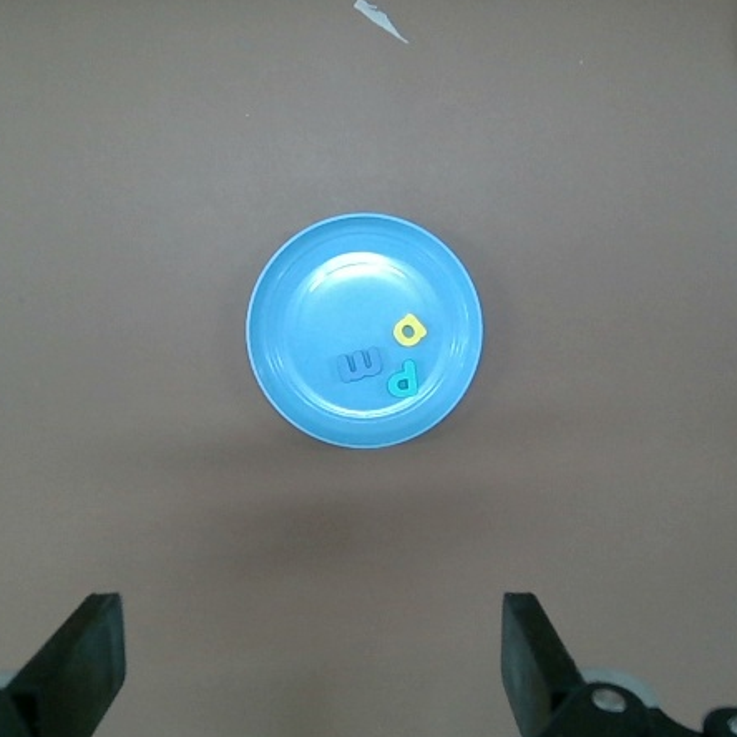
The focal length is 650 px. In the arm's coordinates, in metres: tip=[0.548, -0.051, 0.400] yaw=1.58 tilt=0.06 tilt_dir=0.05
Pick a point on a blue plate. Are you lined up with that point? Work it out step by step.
Blue plate: pixel (362, 314)
Going straight down, the gripper lands at: (342, 370)
Offset right in the picture: about 0.017 m
Offset up in the picture: about 0.048 m
Picture right, in the arm's axes = (cos(yaw), sin(yaw)) = (cos(1.58), sin(1.58)) = (-0.009, 1.000)
Picture up, in the arm's axes = (-sin(yaw), cos(yaw)) = (-1.000, -0.009)
Move = offset right * picture right + offset up * picture up = 0.017 * (-0.009, 1.000) + 0.048 * (-1.000, -0.009) = (-0.048, 0.017) m
New position = tip + move = (0.548, -0.051) + (-0.048, 0.017) = (0.500, -0.034) m
Length of the move = sqrt((-0.048)^2 + 0.017^2) = 0.051 m
Lined up (within 0.02 m)? 0.051 >= 0.02, so no
